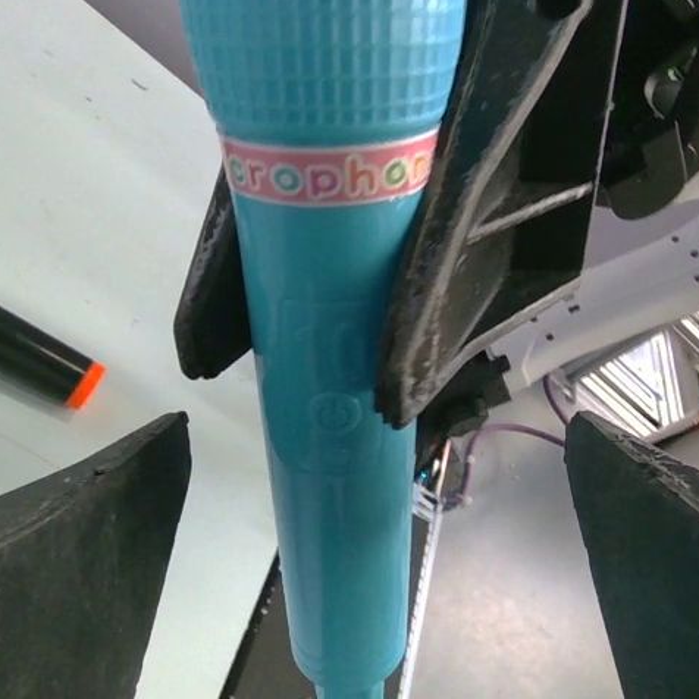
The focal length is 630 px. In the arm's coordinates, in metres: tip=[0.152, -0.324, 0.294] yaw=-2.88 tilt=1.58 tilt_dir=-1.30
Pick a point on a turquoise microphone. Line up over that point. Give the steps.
Turquoise microphone: pixel (322, 66)
Where the gripper would land: (378, 428)
Offset right in the picture ≈ -0.058 m
Offset up in the picture ≈ 0.001 m
Picture right, in the arm's axes = (cos(yaw), sin(yaw)) = (cos(-2.88), sin(-2.88)) = (-0.966, -0.259)
Picture up, in the arm's axes = (-sin(yaw), cos(yaw)) = (0.259, -0.966)
Move = offset right × picture right + offset up × picture up = -0.058 × (-0.966, -0.259) + 0.001 × (0.259, -0.966) = (0.056, 0.014) m
Target = tip + move = (0.152, -0.324) + (0.056, 0.014) = (0.208, -0.310) m
Distance to move = √(0.056² + 0.014²) = 0.058 m
Lined up to begin with (within 0.02 m)? 0.058 ≥ 0.02, so no
